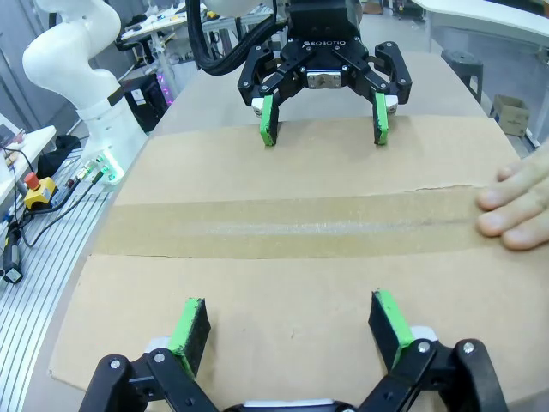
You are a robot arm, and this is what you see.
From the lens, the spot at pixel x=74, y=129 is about 285.5 cm away.
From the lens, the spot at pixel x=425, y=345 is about 9.3 cm away.
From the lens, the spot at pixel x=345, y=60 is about 25.1 cm away.
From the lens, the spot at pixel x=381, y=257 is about 16.5 cm away.
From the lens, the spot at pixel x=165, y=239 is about 19.3 cm away.
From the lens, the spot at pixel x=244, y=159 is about 25.6 cm away.
